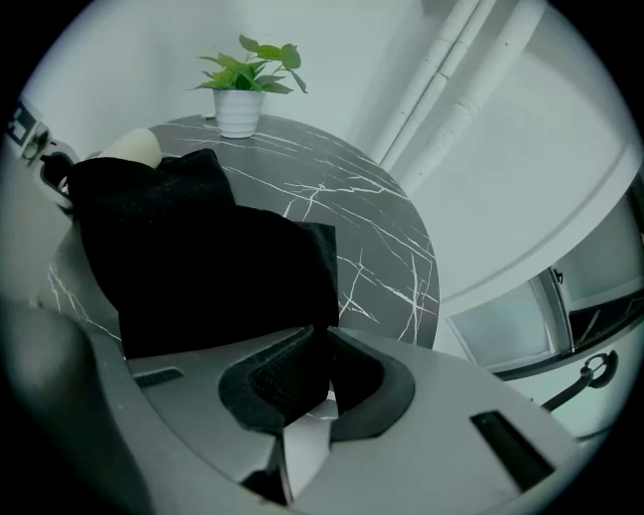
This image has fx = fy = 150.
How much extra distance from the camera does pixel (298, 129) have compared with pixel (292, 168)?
My estimate is 14.7 centimeters.
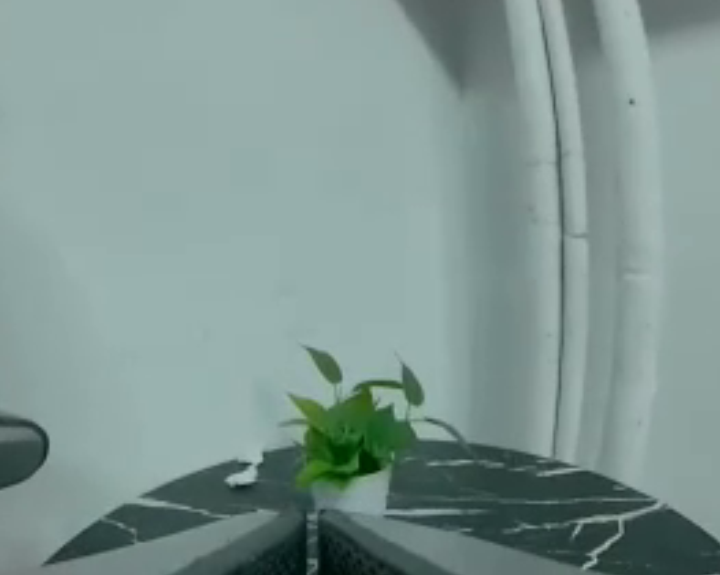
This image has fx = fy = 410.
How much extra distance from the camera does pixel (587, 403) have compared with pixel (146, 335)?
My estimate is 20.7 centimeters.
